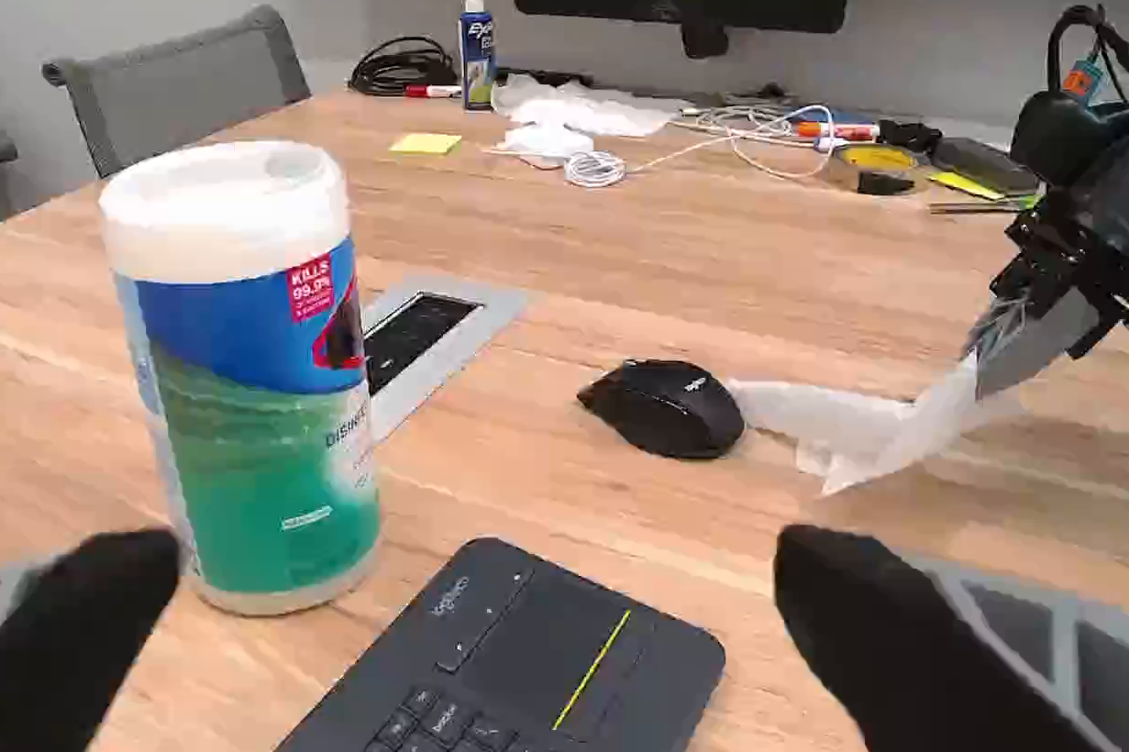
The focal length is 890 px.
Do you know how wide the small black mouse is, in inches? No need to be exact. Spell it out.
three inches
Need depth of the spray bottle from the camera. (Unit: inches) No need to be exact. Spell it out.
fifty-one inches
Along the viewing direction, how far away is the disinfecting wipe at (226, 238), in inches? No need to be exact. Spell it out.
fourteen inches
